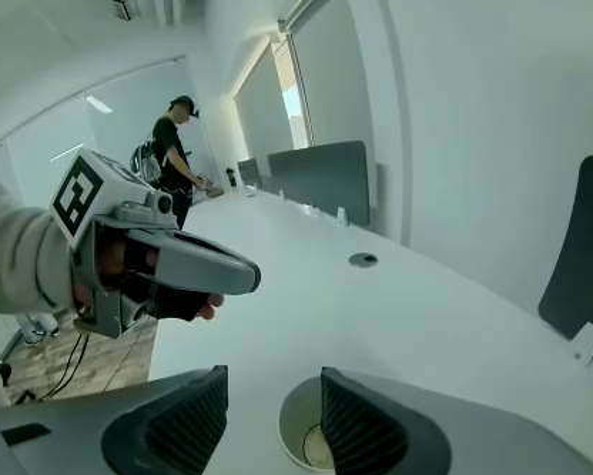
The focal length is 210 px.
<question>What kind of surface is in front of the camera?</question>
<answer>It is a long, smooth white tabletop.</answer>
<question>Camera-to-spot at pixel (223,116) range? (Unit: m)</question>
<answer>~2.15 metres</answer>
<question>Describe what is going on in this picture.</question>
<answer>A long white table runs along a wall with windows, with grey panels standing along its edge. On the left, a hand holds a grey device with a black-and-white marker on it, while a person in dark clothes and a cap stands at the table further back. At the bottom, the gripper's dark ribbed fingers are on either side of a pale, round, open-topped object.</answer>
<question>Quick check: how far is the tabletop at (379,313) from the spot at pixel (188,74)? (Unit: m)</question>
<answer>~2.74 metres</answer>
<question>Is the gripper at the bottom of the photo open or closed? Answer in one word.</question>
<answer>Open</answer>
